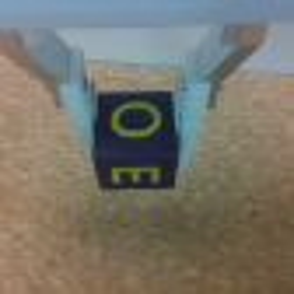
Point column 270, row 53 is 16 mm above the tabletop.
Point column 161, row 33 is 27 mm above the tabletop.
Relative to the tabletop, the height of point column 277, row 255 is 0 mm.
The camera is 243 mm above the tabletop.
